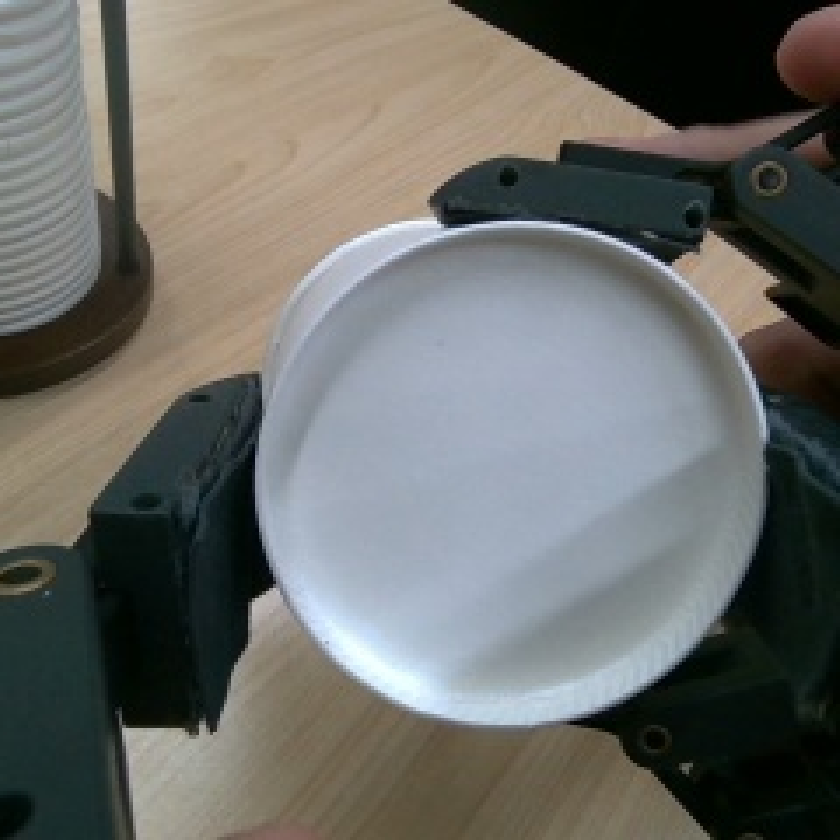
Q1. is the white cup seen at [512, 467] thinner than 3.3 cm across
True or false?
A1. false

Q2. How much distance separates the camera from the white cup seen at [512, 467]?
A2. 8.6 cm or so.

